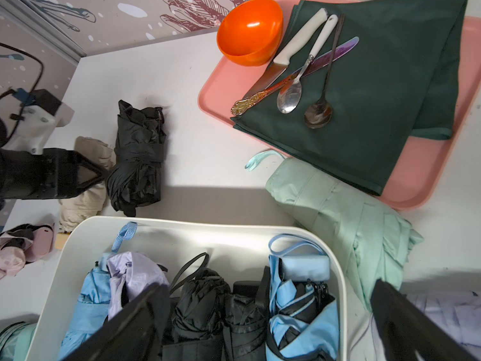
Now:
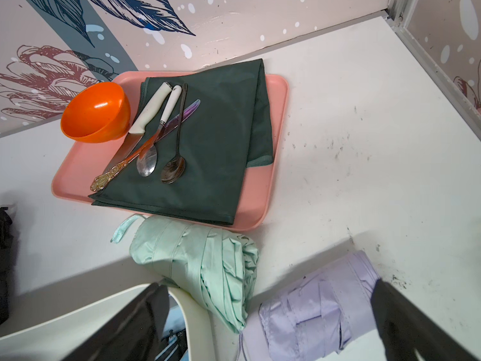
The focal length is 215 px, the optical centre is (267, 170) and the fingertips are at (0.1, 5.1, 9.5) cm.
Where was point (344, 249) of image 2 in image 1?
out of view
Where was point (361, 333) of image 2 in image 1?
out of view
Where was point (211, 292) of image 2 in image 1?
[362, 263]
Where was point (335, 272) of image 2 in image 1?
out of view
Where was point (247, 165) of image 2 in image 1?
[411, 132]
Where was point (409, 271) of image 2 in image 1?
out of view
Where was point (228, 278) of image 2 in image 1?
[386, 258]
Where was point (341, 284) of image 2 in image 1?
out of view
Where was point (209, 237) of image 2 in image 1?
[366, 204]
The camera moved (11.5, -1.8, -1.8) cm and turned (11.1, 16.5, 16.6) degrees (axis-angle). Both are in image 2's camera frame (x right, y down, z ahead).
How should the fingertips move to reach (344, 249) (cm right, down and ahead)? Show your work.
Same point in image 1: out of view, so can't triangulate
Depth by eye ≈ 27.3 cm
Right of the camera ≈ 9.8 cm
Down from the camera ≈ 9.4 cm
From the fingertips = (right, down, depth) − fingertips = (9.8, 9.4, 27.3) − (0.1, 5.1, 9.5) = (9.7, 4.3, 17.8) cm
Between the fingers? no
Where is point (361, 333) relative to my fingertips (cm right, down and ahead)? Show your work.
Same point in image 1: out of view, so can't triangulate
Depth by eye ≈ 20.9 cm
Right of the camera ≈ 9.2 cm
Down from the camera ≈ 14.8 cm
From the fingertips = (right, down, depth) − fingertips = (9.2, 14.8, 20.9) − (0.1, 5.1, 9.5) = (9.1, 9.7, 11.4) cm
Between the fingers? no
